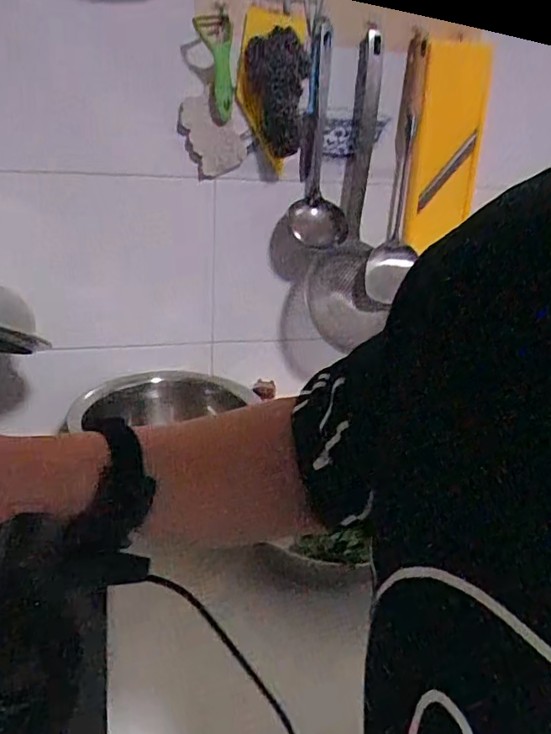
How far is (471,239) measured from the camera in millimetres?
345

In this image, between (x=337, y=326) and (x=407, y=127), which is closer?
(x=407, y=127)

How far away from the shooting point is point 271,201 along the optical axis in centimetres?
90.5

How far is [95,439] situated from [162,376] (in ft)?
1.747

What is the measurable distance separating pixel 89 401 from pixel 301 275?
0.369m

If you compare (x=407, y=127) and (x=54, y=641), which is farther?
(x=407, y=127)

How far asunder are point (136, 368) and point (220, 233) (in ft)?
0.831

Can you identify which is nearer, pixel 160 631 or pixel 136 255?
pixel 160 631

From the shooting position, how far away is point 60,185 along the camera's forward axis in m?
0.841

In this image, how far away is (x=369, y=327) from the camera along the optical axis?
100.4cm

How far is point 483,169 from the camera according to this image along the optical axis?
92.5cm

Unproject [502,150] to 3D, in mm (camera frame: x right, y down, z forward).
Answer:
(360, -343, 924)

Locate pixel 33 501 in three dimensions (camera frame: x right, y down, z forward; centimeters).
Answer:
(-14.9, 8.3, 35.9)

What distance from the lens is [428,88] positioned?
84.3cm

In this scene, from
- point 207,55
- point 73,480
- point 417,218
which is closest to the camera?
point 73,480

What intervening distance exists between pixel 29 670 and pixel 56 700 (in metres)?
0.035

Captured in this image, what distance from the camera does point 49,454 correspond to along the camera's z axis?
0.366m

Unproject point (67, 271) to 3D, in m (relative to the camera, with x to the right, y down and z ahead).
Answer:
(-0.398, -0.182, 1.114)

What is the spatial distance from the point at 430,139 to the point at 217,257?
1.221 ft

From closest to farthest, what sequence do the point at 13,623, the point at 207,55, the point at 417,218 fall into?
the point at 13,623, the point at 207,55, the point at 417,218

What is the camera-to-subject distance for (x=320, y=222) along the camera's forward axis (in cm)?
87.8

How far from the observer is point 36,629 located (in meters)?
0.509

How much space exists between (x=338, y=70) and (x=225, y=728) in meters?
0.817
